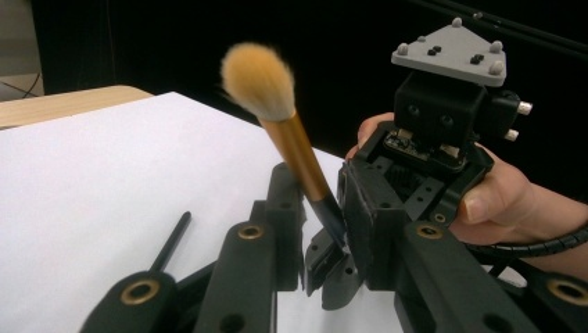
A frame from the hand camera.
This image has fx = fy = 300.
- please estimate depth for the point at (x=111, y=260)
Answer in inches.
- It's roughly 8.5in from the lens.
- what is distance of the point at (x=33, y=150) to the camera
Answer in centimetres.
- The camera is 29.1cm from the point at (x=33, y=150).
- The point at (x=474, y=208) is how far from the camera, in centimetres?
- It's roughly 15.5cm from the lens.
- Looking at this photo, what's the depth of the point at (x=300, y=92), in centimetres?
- Roughly 110.3cm.
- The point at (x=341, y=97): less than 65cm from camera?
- no
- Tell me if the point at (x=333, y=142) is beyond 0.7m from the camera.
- yes
